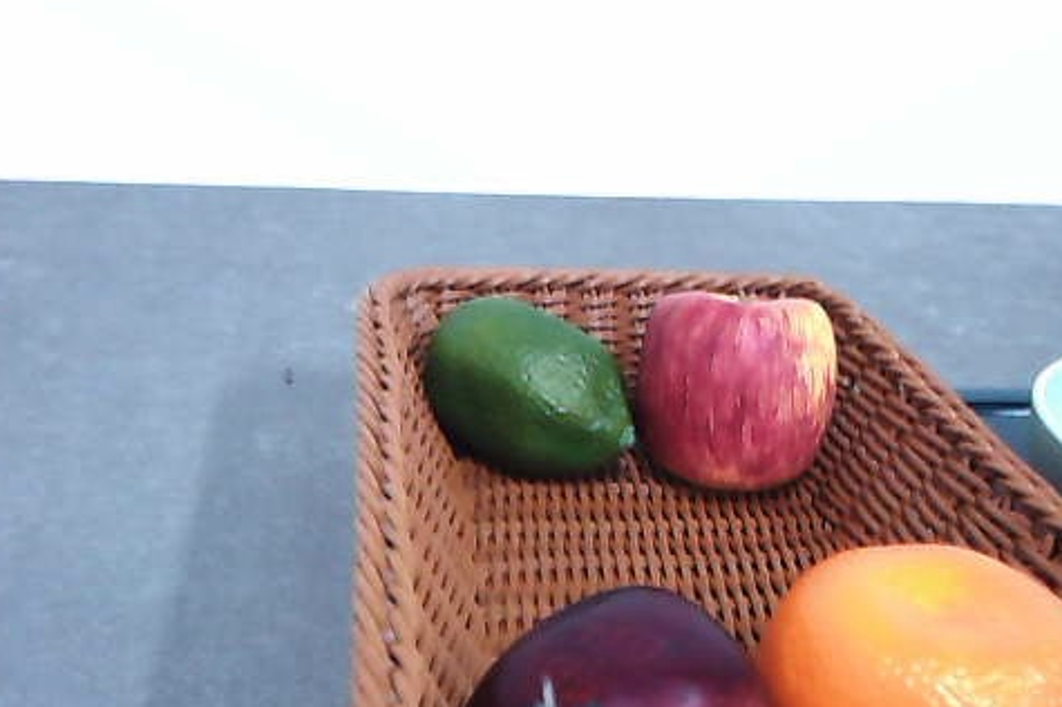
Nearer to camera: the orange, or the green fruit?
The orange.
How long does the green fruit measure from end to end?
8.0 cm.
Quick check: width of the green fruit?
5.6 cm.
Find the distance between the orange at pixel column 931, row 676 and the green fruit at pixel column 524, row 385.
17.8 cm.
